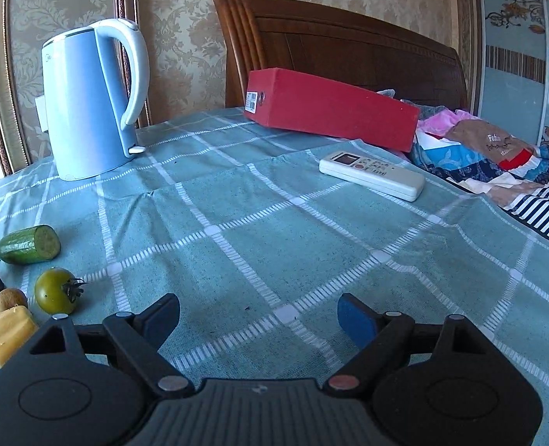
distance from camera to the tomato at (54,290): 5.7 inches
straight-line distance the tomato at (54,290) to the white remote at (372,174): 12.3 inches
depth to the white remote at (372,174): 12.0 inches
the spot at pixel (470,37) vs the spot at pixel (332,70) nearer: The spot at pixel (332,70)
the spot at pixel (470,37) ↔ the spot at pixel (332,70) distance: 71.8 inches
